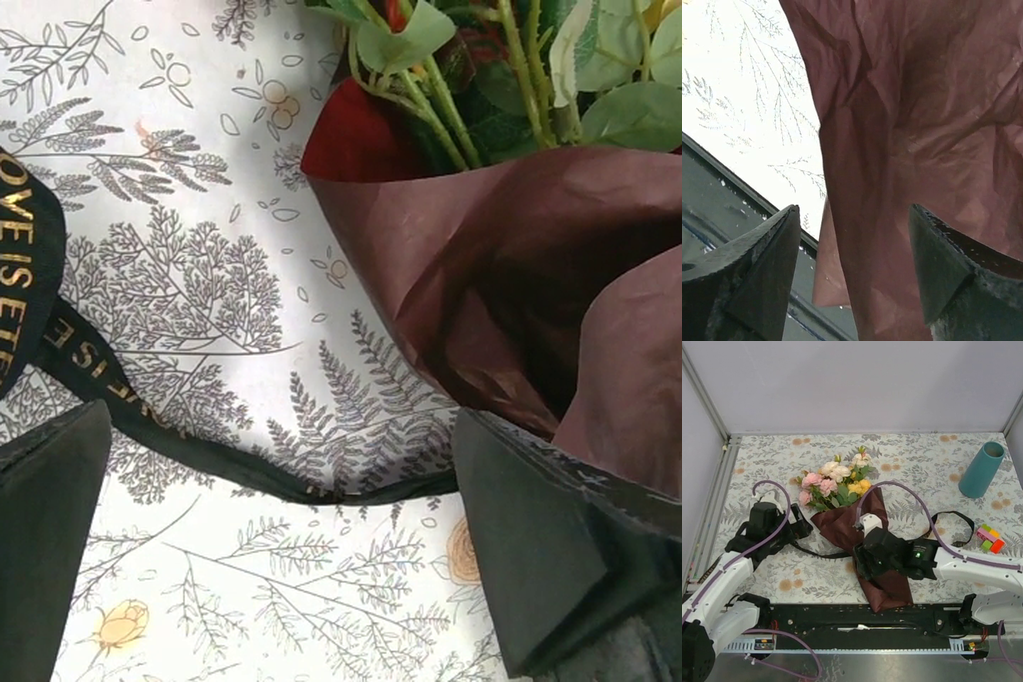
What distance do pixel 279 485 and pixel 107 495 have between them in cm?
6.4

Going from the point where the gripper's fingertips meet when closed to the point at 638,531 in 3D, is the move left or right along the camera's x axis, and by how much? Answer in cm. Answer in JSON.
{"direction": "right", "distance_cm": 5.1}

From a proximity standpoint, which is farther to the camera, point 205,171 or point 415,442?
point 415,442

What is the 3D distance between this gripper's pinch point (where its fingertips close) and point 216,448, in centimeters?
8.1

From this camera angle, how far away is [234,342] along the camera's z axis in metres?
0.231

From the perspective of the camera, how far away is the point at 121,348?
0.689ft

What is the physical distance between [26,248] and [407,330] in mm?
125

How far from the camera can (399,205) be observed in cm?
18.4

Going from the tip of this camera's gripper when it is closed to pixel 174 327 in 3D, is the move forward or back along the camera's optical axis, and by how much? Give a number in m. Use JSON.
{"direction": "forward", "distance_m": 0.070}

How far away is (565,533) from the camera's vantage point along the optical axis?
9.2 centimetres

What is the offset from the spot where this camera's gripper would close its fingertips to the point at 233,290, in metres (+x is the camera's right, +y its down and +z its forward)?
(-0.026, -0.039, 0.081)

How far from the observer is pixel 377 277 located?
20.0 cm

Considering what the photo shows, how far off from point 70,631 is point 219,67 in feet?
0.693

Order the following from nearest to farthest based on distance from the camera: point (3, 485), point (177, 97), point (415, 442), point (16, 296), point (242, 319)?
point (3, 485) → point (16, 296) → point (177, 97) → point (242, 319) → point (415, 442)

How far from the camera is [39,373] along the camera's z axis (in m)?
0.197

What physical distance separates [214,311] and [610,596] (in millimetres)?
173

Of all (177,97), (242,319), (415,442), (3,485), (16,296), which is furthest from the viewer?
(415,442)

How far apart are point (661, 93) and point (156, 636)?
0.280 meters

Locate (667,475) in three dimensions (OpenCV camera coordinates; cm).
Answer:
(13.6, 5.6, 26.6)

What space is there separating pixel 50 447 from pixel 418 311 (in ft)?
0.441

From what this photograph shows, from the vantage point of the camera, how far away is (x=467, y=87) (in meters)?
0.247

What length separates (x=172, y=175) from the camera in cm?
21.3

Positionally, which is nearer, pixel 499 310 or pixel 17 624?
pixel 17 624

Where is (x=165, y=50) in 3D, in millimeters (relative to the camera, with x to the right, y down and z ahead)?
(-61, -100, 206)

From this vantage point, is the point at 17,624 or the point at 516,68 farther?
the point at 516,68

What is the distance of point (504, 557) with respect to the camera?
0.118 metres

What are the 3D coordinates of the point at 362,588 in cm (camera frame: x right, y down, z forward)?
(0.9, 11.2, 27.6)
